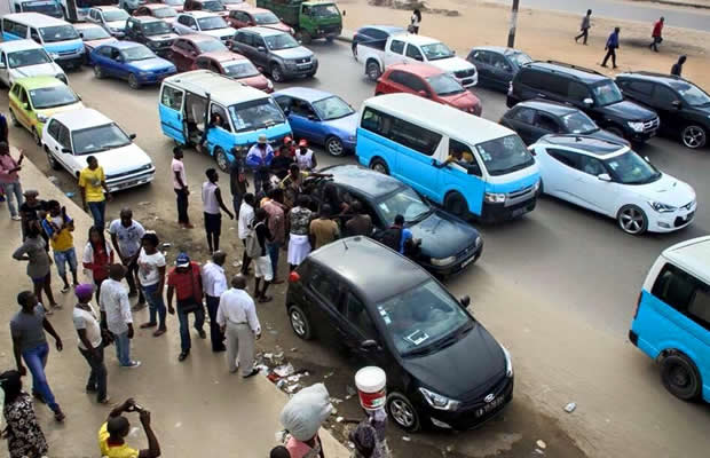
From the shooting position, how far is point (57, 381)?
25.8 feet

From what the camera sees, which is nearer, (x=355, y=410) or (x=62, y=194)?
(x=355, y=410)

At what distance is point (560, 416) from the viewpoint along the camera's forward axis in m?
7.87

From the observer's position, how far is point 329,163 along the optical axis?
51.2 feet

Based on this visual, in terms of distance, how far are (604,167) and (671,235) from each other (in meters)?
1.84

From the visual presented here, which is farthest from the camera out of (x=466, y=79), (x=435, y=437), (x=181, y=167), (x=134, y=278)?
(x=466, y=79)

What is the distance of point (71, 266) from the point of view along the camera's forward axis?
948 centimetres

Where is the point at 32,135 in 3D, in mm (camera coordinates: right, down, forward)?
(-8806, -2549, 17312)

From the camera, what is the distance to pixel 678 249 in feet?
27.1

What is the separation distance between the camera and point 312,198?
11.3 metres

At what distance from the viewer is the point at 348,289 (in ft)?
26.6

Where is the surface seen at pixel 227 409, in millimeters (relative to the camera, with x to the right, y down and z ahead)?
(-1529, 2160, 7590)

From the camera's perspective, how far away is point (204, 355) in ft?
28.0

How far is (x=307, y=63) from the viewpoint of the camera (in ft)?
72.9

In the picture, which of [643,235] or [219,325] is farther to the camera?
[643,235]

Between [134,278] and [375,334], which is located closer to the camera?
[375,334]

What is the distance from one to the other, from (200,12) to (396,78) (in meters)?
12.4

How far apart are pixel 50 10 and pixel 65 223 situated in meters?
23.7

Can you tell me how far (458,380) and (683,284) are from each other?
3.19m

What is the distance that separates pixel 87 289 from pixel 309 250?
397 centimetres

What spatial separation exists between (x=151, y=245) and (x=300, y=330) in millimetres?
2453

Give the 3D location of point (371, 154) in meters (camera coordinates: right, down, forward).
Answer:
(0.37, -1.68, 14.23)

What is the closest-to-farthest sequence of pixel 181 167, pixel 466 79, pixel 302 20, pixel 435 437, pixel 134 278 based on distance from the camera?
1. pixel 435 437
2. pixel 134 278
3. pixel 181 167
4. pixel 466 79
5. pixel 302 20
